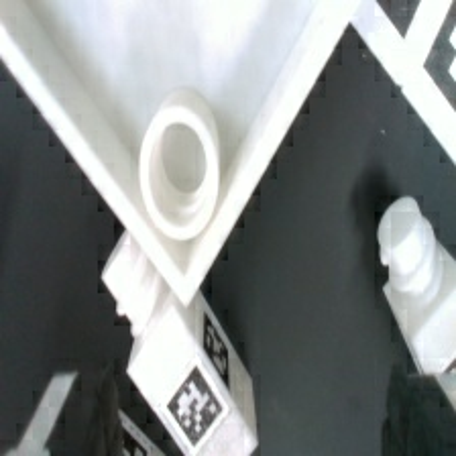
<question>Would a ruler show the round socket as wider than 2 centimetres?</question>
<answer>yes</answer>
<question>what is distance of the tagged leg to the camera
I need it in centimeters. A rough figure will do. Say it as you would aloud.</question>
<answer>sixteen centimetres</answer>
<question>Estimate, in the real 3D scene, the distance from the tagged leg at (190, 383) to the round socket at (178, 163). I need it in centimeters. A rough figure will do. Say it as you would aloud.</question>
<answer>six centimetres</answer>
